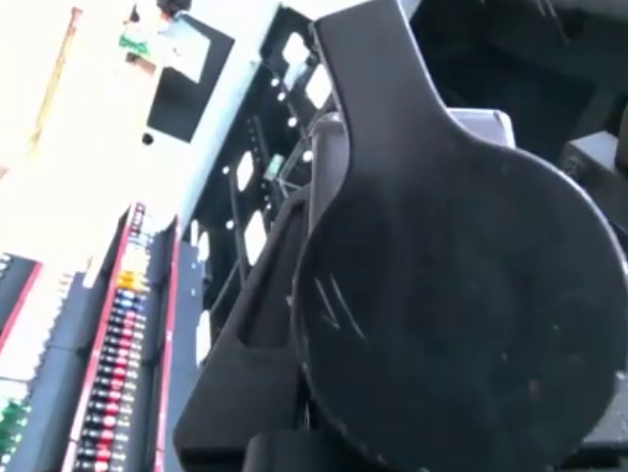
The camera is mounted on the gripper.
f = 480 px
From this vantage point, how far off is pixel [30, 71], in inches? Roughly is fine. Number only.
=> 35
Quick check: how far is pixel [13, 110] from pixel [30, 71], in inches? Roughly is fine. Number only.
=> 3
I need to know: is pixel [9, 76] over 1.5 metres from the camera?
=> no
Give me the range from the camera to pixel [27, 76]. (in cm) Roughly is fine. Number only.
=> 89
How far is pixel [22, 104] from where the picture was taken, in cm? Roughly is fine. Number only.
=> 91
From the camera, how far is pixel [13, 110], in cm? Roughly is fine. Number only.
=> 92
